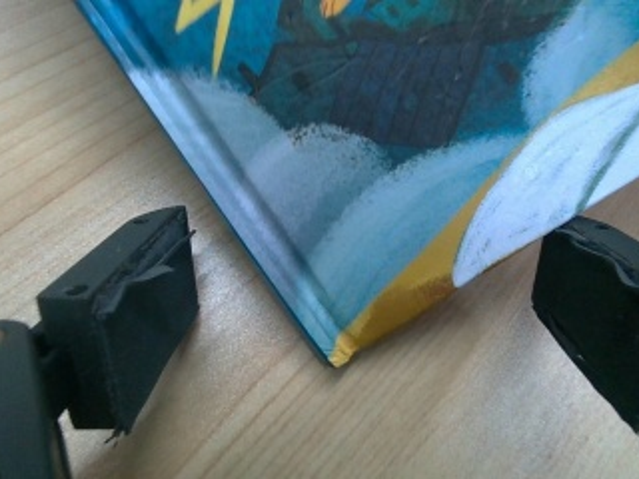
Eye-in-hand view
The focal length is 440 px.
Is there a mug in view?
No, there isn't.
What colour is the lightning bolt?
The lightning bolt is yellow.
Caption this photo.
A gripper's dark jaws sit on either side of the corner of an illustrated hardcover lying on pale wood.
distance camera the book at pixel (394, 170)
A rough figure will do. Don't use digits.
nine centimetres
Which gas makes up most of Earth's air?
Nitrogen.
Checking: how far is the spot at pixel (80, 390) from my camera right now? A rough figure will do. Don't use digits.
six centimetres
Tell me how far into the scene the spot at pixel (86, 138) sits, measured from the camera. A rough figure will do. Don't use digits.
eleven centimetres
Estimate the camera's range to the spot at pixel (558, 130). A rough figure will do. Don't use digits.
eight centimetres
